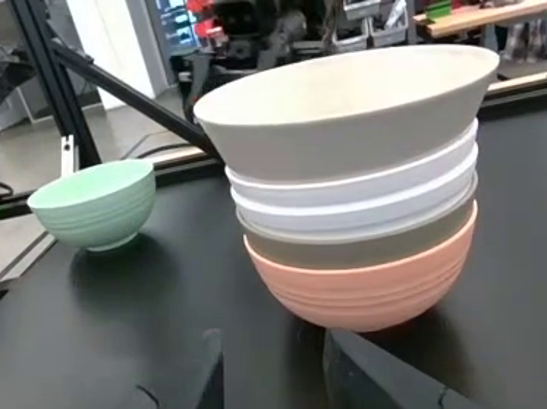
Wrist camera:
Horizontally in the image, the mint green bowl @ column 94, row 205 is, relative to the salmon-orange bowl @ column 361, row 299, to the left.
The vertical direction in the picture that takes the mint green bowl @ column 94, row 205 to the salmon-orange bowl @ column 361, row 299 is down.
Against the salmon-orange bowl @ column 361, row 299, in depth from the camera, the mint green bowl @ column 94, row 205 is farther.
